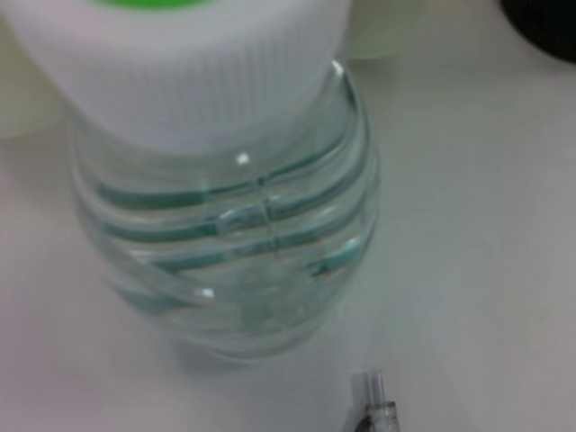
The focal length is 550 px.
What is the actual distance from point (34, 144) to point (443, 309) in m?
0.182

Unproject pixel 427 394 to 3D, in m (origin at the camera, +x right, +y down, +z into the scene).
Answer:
(0.055, 0.066, 0.206)

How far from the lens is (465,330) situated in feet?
0.698

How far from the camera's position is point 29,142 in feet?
0.773

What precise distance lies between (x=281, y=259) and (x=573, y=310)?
0.379 ft

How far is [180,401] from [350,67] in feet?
0.516

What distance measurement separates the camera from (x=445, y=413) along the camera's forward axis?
0.204 meters

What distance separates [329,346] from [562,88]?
0.152 meters

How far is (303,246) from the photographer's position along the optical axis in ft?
0.685

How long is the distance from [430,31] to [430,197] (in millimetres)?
80

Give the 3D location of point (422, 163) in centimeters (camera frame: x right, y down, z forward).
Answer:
(6.0, -2.3, 23.2)

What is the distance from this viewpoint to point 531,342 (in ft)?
0.693

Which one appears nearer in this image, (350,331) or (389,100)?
(350,331)

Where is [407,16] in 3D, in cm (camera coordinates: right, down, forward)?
(5.7, -9.2, 25.3)

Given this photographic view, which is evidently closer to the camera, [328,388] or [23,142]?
[328,388]

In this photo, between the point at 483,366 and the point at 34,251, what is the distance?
0.181m

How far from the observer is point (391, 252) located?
0.222m

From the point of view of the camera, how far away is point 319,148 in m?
0.225

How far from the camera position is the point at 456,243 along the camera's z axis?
222 mm

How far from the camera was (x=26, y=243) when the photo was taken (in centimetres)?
22.3
